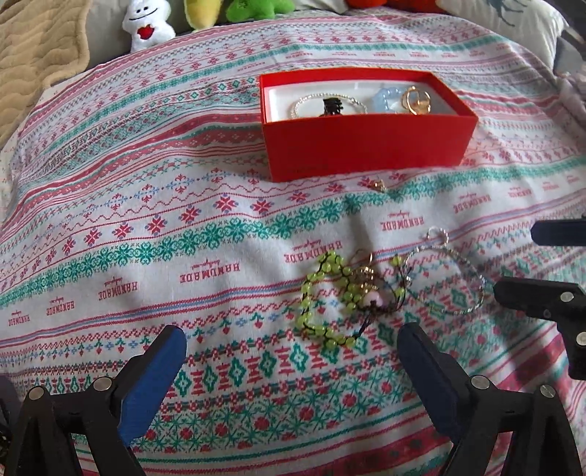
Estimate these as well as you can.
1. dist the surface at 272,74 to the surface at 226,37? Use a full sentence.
From the surface at 272,74 to the surface at 226,37 it is 29.2 centimetres.
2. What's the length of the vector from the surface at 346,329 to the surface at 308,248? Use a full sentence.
The vector from the surface at 346,329 to the surface at 308,248 has a length of 6.5 centimetres.
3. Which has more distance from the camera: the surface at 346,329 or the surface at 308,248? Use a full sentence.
Checking the surface at 308,248 against the surface at 346,329, the farther from the camera turns out to be the surface at 308,248.
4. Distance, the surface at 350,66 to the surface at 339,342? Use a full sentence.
In the real scene, the surface at 350,66 and the surface at 339,342 are separated by 39.4 centimetres, point to point.
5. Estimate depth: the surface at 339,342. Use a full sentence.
Looking through the camera, the surface at 339,342 is about 15.5 centimetres away.
